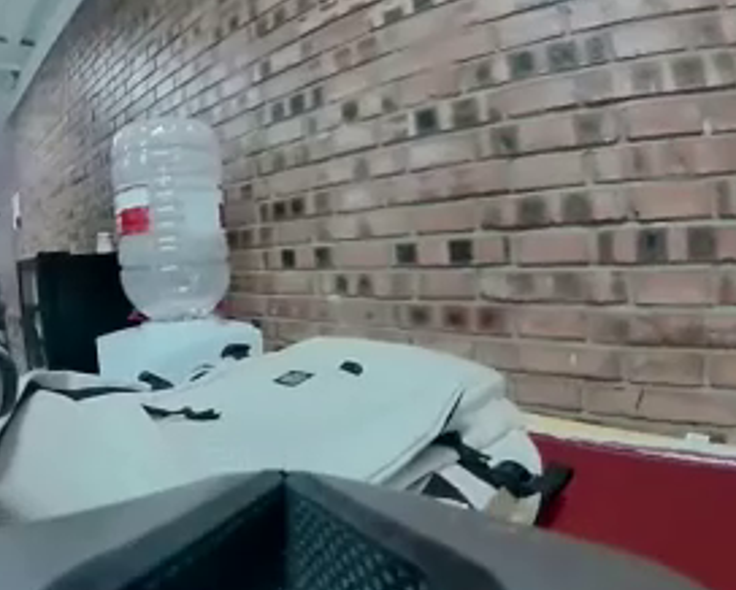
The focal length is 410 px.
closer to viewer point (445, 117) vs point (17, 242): Point (445, 117)
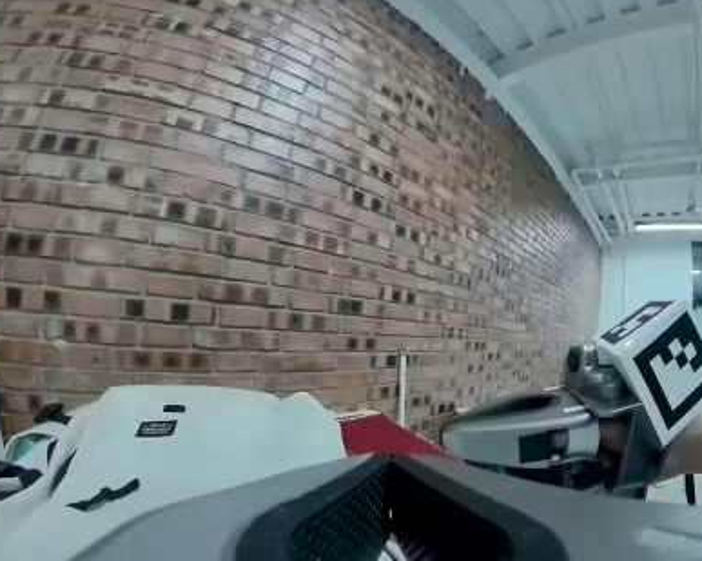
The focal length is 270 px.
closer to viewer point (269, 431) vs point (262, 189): Point (269, 431)
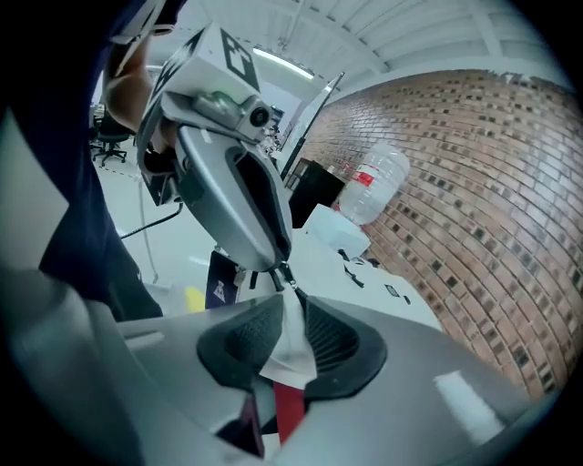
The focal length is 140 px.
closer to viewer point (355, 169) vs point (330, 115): Point (355, 169)
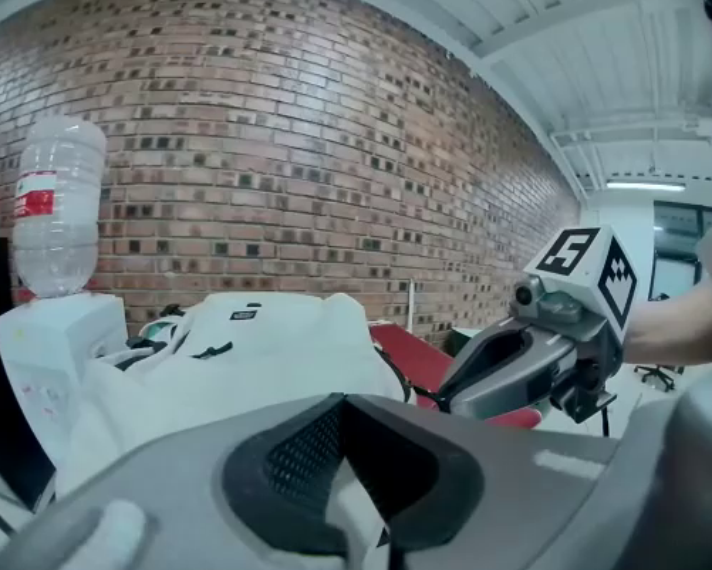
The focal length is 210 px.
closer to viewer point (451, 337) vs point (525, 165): Point (451, 337)
